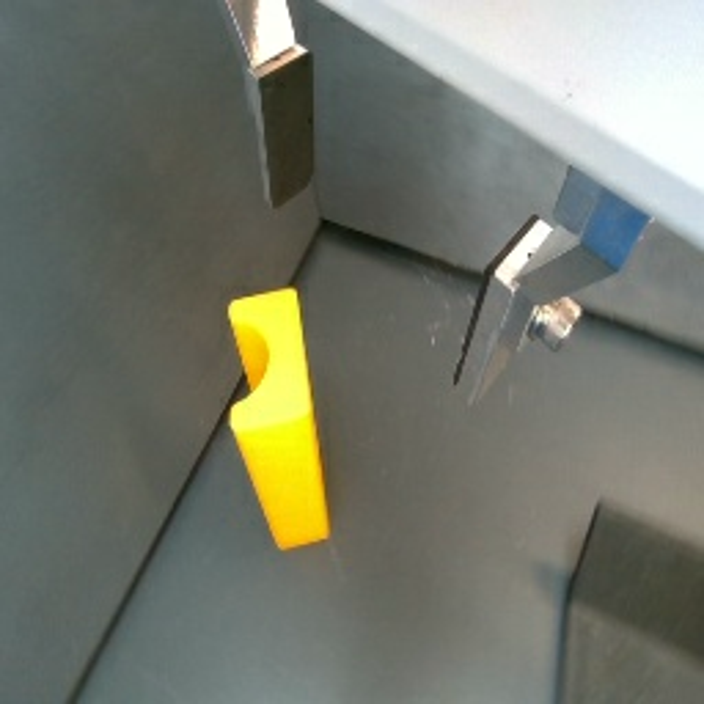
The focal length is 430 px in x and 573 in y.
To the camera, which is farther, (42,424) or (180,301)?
(180,301)

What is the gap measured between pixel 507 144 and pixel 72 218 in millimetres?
270

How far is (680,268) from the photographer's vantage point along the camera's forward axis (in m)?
0.270

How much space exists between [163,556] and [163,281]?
0.116 m

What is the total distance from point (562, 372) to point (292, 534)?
18.8 centimetres

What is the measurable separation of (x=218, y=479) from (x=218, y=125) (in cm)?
17.5

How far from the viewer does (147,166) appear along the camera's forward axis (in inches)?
9.91

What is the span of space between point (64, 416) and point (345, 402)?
0.153 m

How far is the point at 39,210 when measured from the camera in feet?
0.697

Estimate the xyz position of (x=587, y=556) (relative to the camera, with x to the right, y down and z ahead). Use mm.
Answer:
(117, 73, 205)

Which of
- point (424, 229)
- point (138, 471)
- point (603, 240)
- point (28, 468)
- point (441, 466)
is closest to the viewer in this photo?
point (603, 240)

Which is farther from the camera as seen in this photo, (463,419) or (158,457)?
(463,419)

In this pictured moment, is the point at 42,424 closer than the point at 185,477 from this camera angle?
Yes

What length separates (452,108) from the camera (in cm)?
30.5

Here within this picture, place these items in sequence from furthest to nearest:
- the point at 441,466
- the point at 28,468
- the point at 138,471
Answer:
the point at 441,466 → the point at 138,471 → the point at 28,468

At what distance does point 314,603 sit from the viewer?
221mm

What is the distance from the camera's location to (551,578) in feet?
0.728

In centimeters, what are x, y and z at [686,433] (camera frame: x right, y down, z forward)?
(20.6, 3.5, 25.6)

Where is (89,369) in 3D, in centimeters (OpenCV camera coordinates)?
(-13.0, 0.6, 21.9)

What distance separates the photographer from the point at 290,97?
0.505 ft

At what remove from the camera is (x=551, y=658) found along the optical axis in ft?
0.674

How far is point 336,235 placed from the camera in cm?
34.5

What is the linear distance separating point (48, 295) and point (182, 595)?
0.133 meters
